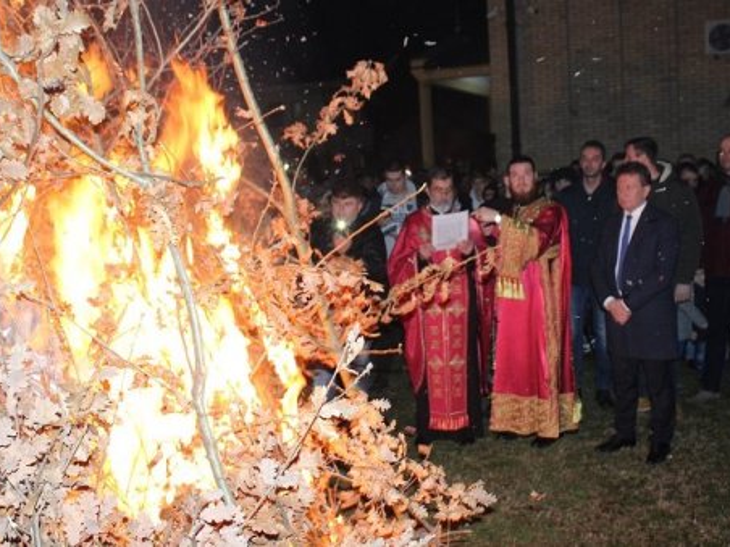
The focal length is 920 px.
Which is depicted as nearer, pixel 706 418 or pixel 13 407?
pixel 13 407

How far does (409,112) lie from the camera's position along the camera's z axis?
3368 centimetres

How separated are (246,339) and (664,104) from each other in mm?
15412

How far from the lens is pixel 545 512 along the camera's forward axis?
5601mm

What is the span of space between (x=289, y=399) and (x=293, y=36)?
28.2 meters

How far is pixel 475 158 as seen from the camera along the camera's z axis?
27.3m

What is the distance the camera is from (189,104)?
4296 millimetres

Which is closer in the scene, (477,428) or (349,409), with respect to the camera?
(349,409)

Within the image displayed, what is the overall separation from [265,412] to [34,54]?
61.8 inches

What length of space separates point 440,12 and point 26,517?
29143 millimetres

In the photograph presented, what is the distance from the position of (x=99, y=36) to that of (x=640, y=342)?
4.34 m

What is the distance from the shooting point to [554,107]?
60.7 ft

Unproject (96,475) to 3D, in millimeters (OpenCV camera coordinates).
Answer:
(-1001, 751, 3403)

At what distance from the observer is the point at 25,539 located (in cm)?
295

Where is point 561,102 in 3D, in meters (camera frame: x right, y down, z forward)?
(3.90, -3.41, 18.44)

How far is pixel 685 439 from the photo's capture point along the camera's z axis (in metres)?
6.84

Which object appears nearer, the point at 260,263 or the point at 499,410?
the point at 260,263

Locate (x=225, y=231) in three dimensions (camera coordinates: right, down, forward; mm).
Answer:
(-623, -187, 4090)

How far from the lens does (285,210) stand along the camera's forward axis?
371 cm

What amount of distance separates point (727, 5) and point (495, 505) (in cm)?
1435

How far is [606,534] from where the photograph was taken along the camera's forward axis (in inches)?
206

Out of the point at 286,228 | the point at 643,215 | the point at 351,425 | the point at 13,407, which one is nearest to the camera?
the point at 13,407

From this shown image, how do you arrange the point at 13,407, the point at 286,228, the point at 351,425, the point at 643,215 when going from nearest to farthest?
the point at 13,407 → the point at 351,425 → the point at 286,228 → the point at 643,215
